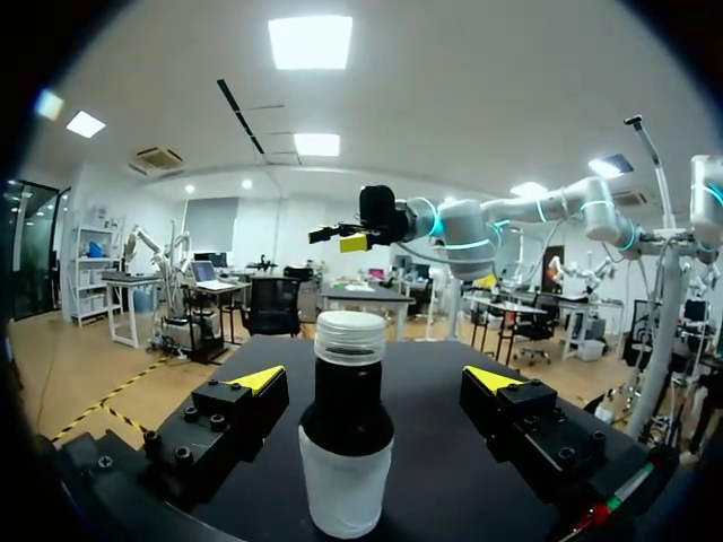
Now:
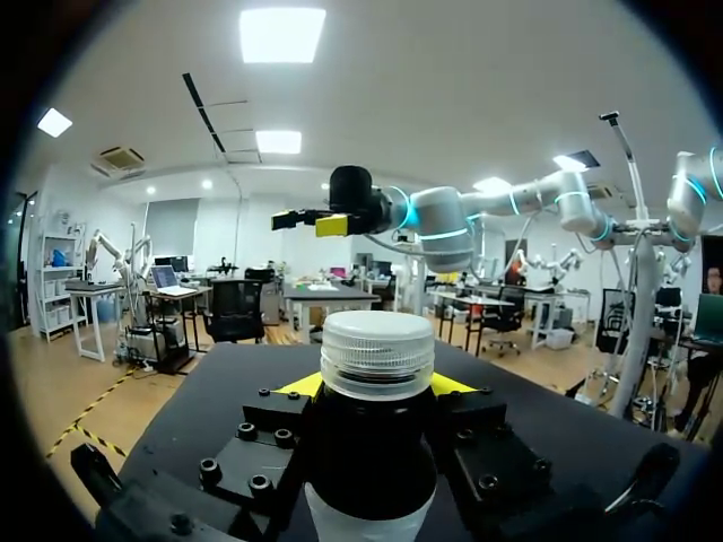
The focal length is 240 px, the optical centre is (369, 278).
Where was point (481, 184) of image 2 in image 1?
[518, 189]
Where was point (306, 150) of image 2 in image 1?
[345, 153]
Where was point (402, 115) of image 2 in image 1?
[437, 119]
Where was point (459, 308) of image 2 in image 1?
[494, 314]
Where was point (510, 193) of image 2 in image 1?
[537, 201]
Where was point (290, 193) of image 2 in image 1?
[331, 194]
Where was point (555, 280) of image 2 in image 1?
[589, 289]
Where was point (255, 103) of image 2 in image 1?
[292, 107]
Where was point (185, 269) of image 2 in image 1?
[224, 265]
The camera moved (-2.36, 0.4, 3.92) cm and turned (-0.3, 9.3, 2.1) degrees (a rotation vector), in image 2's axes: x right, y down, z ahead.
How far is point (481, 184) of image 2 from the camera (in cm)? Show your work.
Match in image 1: (518, 189)
Lens distortion: too large to triangulate
Depth by eye ≈ 291.5 cm
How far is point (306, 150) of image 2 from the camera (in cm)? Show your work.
Match in image 1: (345, 153)
Lens distortion: too large to triangulate
Depth by eye ≈ 217.9 cm
